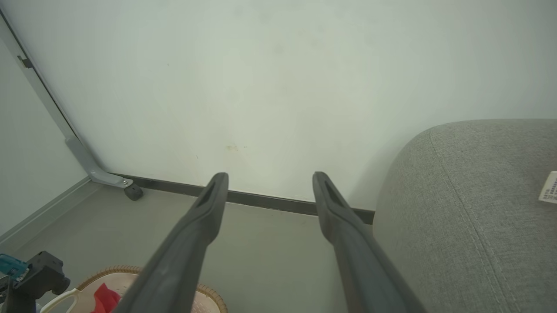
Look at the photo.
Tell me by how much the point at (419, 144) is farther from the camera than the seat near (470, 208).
0.12 m

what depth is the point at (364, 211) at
0.54 m

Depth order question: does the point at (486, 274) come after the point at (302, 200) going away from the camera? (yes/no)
No

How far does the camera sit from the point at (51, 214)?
0.69 m

